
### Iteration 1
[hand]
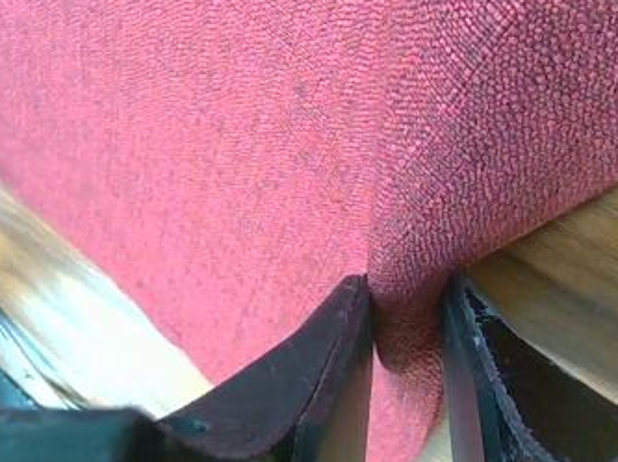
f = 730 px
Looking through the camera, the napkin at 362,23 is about 12.4 centimeters away.

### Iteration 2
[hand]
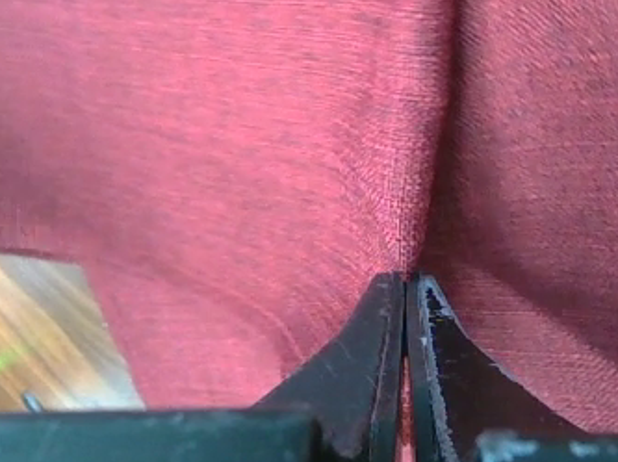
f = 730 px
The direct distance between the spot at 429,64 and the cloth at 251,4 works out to 5.4 centimeters.
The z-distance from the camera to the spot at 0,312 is 39.9 centimeters.

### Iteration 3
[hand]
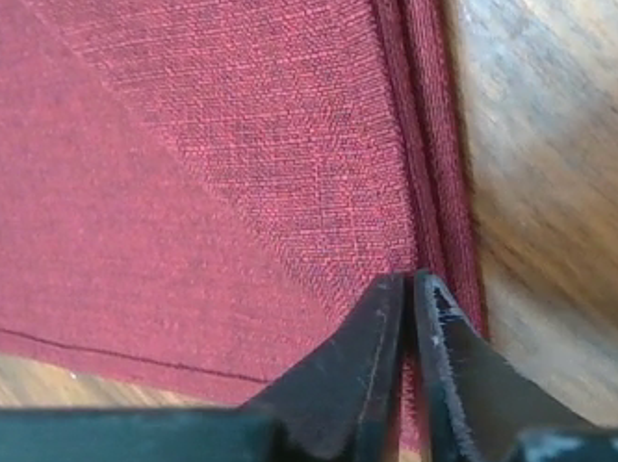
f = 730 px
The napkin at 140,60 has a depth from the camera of 19.0 centimeters.

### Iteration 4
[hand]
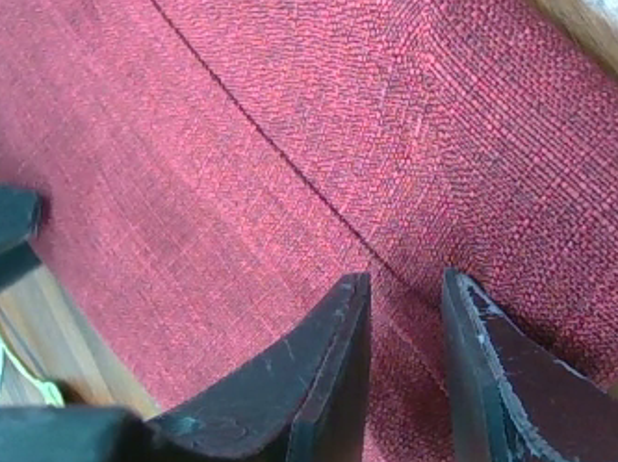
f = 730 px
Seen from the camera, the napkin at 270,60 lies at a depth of 15.9 centimeters.
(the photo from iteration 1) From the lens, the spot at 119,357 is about 32.6 centimeters away.
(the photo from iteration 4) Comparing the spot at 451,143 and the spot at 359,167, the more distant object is the spot at 359,167.
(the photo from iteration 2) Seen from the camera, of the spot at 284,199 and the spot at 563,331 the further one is the spot at 284,199.
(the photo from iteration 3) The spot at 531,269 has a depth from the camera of 15.2 centimeters.
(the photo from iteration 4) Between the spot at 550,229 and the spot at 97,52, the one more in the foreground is the spot at 550,229.
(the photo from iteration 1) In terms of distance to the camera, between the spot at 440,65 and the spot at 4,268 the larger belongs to the spot at 4,268.
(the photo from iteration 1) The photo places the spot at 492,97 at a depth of 11.2 centimeters.
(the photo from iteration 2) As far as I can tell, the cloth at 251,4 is 17.0 centimeters from the camera.
